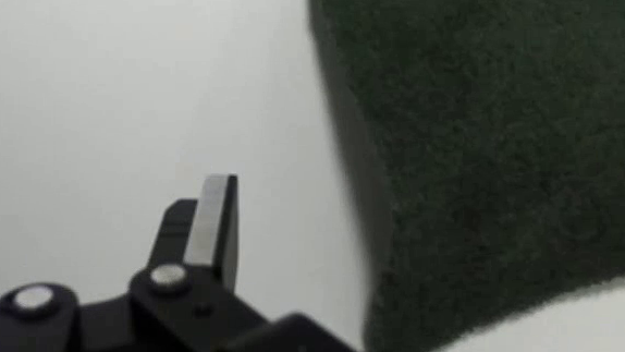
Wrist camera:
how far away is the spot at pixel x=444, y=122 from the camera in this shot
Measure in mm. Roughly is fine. The z-distance from the camera to the spot at pixel x=444, y=122 is 221 millimetres.
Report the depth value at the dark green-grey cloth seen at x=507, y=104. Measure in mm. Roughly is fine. The range from the camera to the dark green-grey cloth seen at x=507, y=104 is 230 millimetres.
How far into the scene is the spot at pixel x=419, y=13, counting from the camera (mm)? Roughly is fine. Measured from the camera, the spot at pixel x=419, y=13 is 220 millimetres away.
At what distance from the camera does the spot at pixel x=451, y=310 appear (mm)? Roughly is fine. The spot at pixel x=451, y=310 has a depth from the camera of 258 millimetres.
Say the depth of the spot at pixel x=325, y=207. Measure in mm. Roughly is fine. From the lens, the spot at pixel x=325, y=207 is about 240 millimetres away.
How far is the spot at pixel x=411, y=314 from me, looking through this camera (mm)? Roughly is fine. Looking through the camera, the spot at pixel x=411, y=314 is about 249 millimetres away.
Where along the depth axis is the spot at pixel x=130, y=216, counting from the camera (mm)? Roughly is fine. The spot at pixel x=130, y=216 lies at roughly 211 millimetres from the camera.
